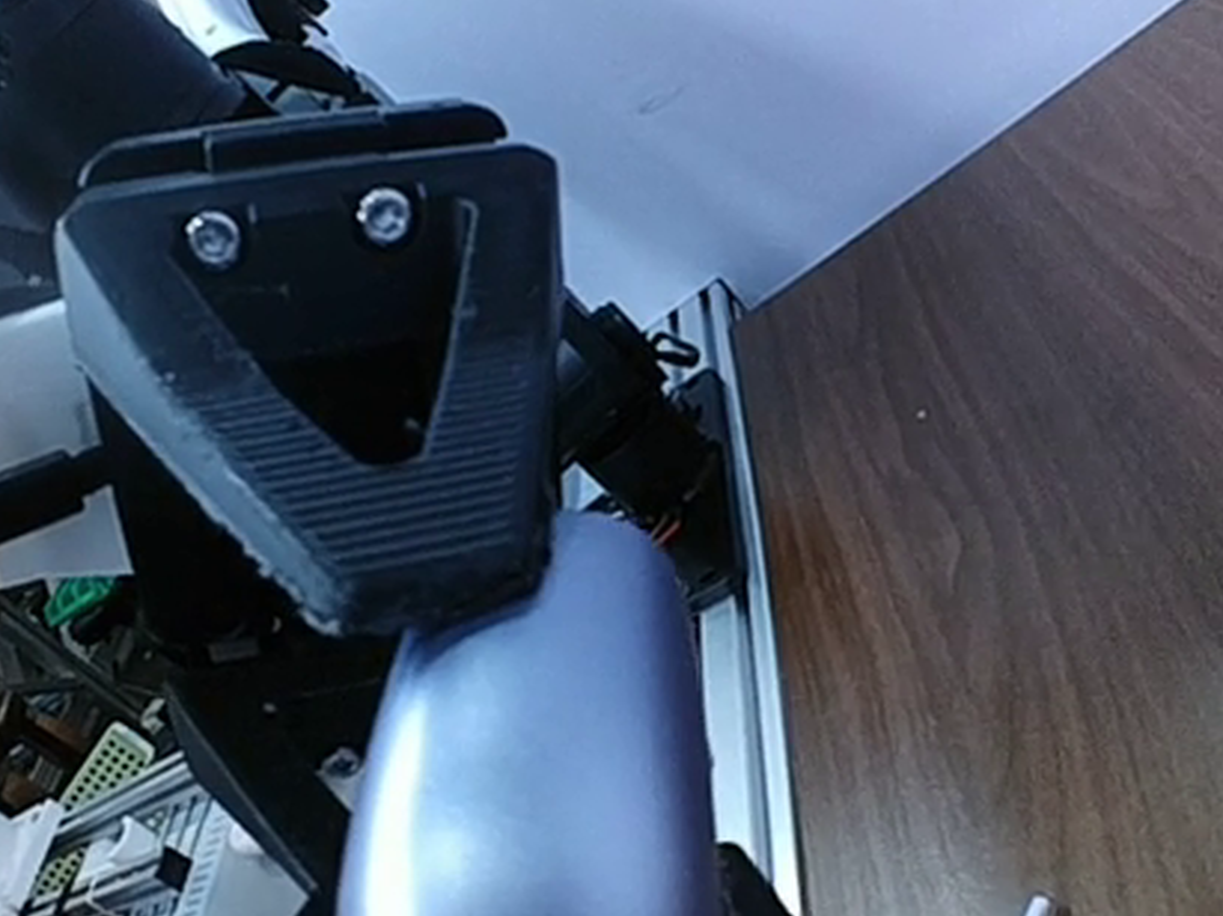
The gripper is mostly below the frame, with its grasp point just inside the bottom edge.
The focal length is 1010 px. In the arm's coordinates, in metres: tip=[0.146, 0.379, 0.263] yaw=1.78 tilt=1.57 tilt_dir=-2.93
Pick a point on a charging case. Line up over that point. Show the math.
Charging case: at (525, 807)
Going straight down, the gripper lands: below the picture
Gap right in the picture ≈ 0.019 m
Gap up in the picture ≈ -0.014 m, after correcting for the viewing angle (in raw pixels, the point is above the landing spot)
Picture right, in the arm's axes = (cos(yaw), sin(yaw)) = (cos(1.78), sin(1.78)) = (-0.208, 0.978)
Picture up, in the arm's axes = (-sin(yaw), cos(yaw)) = (-0.978, -0.208)
Move = gap right * picture right + gap up * picture up = 0.019 * (-0.208, 0.978) + (-0.014) * (-0.978, -0.208) = (0.010, 0.021) m
Target = tip + move = (0.146, 0.379) + (0.010, 0.021) = (0.156, 0.400) m
Distance to move = sqrt(0.010^2 + 0.021^2) = 0.023 m
Lined up to begin with (within 0.02 m)? 0.023 >= 0.02, so no
